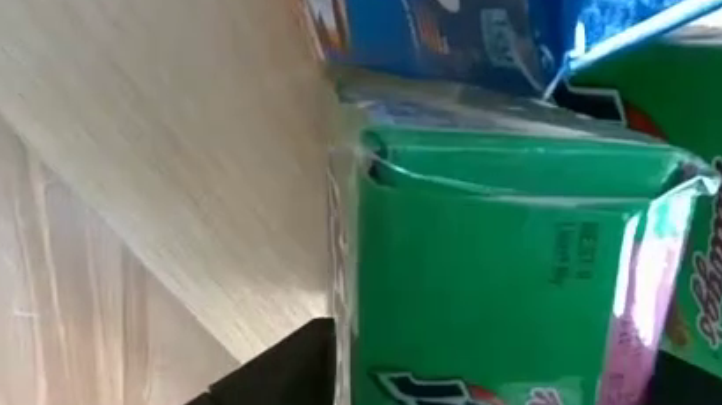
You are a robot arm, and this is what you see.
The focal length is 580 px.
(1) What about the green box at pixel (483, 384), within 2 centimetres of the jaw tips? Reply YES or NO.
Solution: NO
